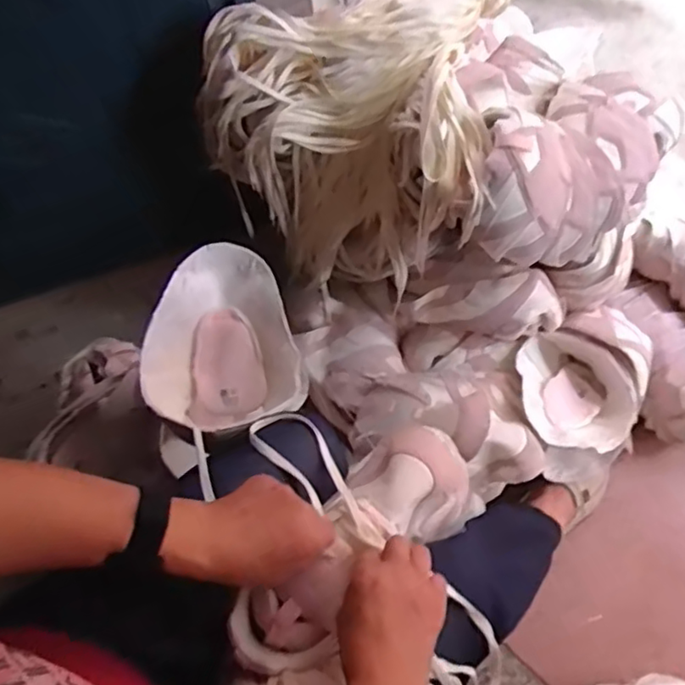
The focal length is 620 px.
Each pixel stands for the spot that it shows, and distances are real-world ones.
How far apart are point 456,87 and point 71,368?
2.074 feet

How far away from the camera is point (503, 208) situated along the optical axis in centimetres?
68.6

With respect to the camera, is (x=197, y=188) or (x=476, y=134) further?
(x=197, y=188)

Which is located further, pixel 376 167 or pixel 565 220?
pixel 376 167

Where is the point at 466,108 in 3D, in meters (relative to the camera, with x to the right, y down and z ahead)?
(0.142, -0.268, 0.704)

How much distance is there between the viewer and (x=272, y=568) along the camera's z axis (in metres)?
0.454

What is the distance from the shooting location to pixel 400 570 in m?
0.464

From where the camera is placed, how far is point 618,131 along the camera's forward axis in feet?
2.489

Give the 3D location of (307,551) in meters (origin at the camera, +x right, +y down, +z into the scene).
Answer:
(-0.026, 0.153, 0.455)

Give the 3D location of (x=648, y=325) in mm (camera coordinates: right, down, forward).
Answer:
(480, -26, 970)

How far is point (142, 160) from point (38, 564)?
0.561m

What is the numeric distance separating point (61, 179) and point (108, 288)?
13.75 inches

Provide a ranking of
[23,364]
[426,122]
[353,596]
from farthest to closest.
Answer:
[23,364]
[426,122]
[353,596]

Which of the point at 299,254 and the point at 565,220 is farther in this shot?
the point at 299,254

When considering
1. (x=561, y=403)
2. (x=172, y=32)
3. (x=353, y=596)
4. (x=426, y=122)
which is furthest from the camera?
(x=561, y=403)

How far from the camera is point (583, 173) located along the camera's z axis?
72.3cm

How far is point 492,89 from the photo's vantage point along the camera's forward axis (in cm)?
81.5

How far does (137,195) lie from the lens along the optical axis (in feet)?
2.828

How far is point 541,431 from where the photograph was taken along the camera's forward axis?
81.9cm

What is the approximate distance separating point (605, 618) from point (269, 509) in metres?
0.676

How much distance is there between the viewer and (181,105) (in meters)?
0.724

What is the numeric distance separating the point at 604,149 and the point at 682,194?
423 millimetres

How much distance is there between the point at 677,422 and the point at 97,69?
2.885 ft
